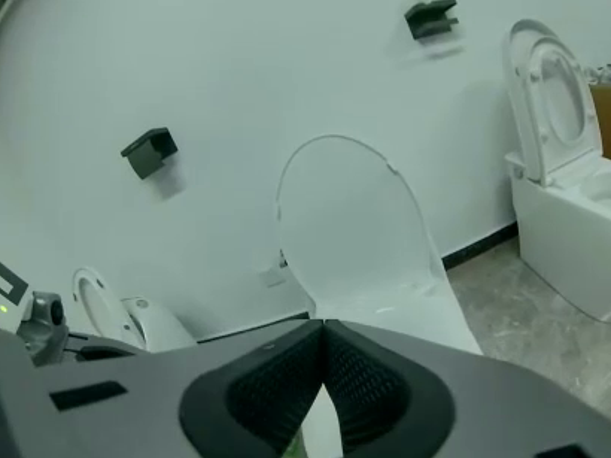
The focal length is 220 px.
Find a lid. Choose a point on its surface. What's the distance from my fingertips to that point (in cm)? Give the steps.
Where the fingertips would meet: pixel (315, 314), depth ≈ 10.7 cm
Lid: pixel (352, 226), depth ≈ 53.5 cm
Forward = object depth - fingertip depth = 53.5 - 10.7 = 42.8 cm
Right of the fingertips ≈ 6.3 cm
Down from the fingertips ≈ -1.1 cm
Total distance = √(forward² + right² + down²) = √(42.8² + 6.3² + (-1.1)²) = 43.3 cm
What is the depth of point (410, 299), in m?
0.488
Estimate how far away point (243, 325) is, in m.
1.084
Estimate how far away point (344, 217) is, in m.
0.533
